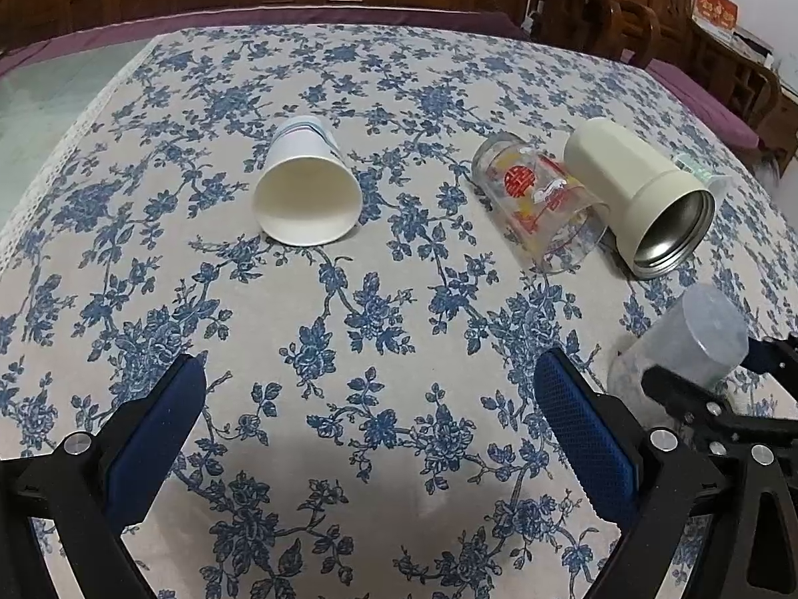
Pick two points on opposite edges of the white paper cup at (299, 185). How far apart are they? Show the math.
Real span ≈ 6.6 cm
Edge pixels: (253, 210), (345, 162)
Apparent span = √((345 - 253)² + (210 - 162)²) = 104 px
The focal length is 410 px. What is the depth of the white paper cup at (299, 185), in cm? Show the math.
Distance = focal length × real span / apparent span = 410 × 6.6 / 104 = 26.0 cm
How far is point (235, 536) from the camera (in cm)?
15.0
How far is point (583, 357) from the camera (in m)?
0.232
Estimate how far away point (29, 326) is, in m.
0.206
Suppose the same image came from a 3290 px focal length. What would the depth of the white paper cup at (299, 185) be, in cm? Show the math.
Distance = focal length × real span / apparent span = 3290 × 6.6 / 104 = 208.8 cm
